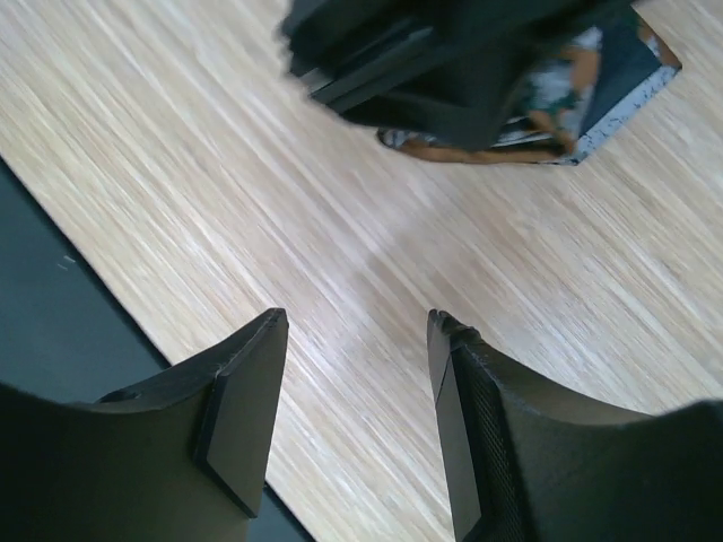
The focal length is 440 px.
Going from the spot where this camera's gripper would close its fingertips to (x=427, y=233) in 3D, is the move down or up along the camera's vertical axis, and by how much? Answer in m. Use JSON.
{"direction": "up", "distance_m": 0.036}

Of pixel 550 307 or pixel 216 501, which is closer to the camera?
pixel 216 501

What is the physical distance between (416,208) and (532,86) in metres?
0.080

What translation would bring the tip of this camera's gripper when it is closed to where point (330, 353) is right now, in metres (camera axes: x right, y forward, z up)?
(-0.014, 0.076, -0.024)

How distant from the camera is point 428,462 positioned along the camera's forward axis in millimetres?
217

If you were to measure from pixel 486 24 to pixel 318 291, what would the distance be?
0.150m

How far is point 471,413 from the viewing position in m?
0.094

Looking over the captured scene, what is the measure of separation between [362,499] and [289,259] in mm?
129

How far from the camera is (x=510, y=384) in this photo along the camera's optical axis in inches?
3.42

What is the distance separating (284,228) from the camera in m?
0.227

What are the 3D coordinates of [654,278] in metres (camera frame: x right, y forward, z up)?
(0.128, 0.192, -0.003)

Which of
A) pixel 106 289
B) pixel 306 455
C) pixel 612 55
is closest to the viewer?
pixel 612 55

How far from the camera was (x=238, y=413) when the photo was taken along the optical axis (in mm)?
94

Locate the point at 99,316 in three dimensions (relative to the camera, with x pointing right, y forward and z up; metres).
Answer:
(-0.152, 0.253, -0.027)

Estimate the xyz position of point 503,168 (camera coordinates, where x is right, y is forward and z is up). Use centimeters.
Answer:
(6.4, 20.3, 4.7)

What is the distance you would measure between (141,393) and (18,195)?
256 mm

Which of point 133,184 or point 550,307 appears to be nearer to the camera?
point 550,307

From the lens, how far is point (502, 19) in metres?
0.100

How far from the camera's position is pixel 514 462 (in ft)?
0.224

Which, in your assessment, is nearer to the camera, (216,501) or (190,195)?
(216,501)

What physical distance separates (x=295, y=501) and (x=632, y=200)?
22.1 cm

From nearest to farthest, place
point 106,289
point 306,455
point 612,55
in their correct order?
1. point 612,55
2. point 306,455
3. point 106,289

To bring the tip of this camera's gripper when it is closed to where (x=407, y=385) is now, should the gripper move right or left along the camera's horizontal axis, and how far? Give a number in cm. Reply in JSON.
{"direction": "right", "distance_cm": 2.4}

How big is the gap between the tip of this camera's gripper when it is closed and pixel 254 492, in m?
0.060

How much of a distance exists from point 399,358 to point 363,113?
121mm

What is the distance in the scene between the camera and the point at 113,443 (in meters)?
0.048

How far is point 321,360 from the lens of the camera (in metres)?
0.226
